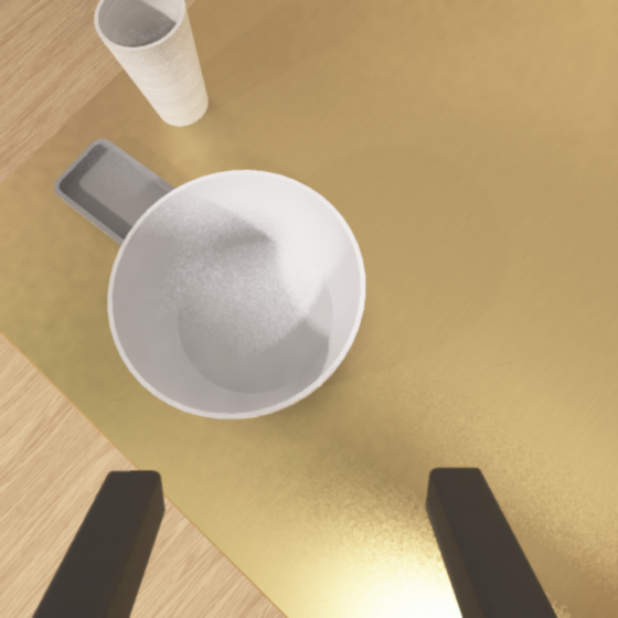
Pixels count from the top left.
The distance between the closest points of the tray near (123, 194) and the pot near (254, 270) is 4.1 cm.
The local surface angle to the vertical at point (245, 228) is 23°.
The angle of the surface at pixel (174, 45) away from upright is 6°.
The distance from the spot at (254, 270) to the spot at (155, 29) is 22.5 cm.
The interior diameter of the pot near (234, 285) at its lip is 17.0 cm.
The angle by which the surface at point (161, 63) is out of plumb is 6°.
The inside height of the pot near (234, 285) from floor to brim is 7.7 cm.
